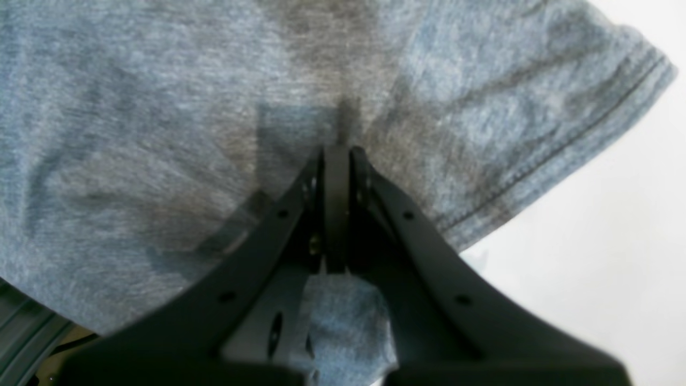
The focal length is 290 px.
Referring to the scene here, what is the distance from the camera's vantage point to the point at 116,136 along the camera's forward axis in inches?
5.20

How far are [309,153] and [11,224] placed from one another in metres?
0.163

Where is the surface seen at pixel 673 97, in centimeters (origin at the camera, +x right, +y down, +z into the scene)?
(14.3, -4.2, 12.4)

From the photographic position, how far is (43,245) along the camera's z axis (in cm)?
15.4

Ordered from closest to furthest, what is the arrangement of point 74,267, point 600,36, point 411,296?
point 411,296
point 600,36
point 74,267

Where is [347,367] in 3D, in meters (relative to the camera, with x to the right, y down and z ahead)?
(0.002, 0.107, 0.181)

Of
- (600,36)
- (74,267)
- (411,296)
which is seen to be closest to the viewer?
(411,296)

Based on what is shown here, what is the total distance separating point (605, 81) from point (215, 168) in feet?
0.573

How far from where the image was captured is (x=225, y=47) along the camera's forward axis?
11.8 centimetres

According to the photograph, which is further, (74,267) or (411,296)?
(74,267)

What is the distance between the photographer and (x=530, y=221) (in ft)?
0.486

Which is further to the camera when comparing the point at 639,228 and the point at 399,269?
the point at 639,228

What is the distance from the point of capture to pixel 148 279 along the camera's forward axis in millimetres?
162

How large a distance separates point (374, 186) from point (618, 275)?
0.163m

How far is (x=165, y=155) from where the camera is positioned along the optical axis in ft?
0.443

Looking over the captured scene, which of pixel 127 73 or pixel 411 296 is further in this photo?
pixel 127 73

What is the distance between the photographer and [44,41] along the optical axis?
117mm

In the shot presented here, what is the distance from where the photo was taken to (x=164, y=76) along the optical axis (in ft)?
0.399

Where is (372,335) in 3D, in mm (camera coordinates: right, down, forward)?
(16, 82, 170)

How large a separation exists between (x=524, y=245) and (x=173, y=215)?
0.593ft

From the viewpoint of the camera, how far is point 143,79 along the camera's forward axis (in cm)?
12.2
